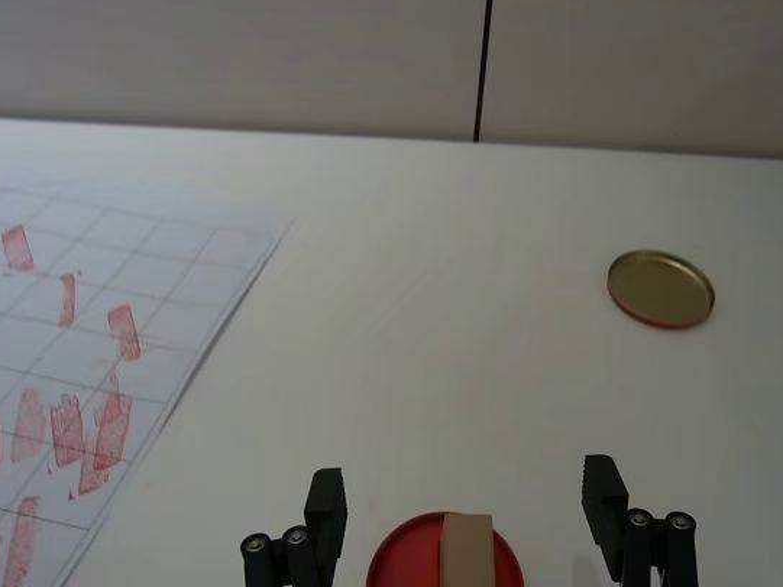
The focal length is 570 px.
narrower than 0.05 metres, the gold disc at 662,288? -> nope
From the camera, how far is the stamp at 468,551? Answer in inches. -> 9 inches from the camera.
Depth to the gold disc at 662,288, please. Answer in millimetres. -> It's about 359 millimetres away.
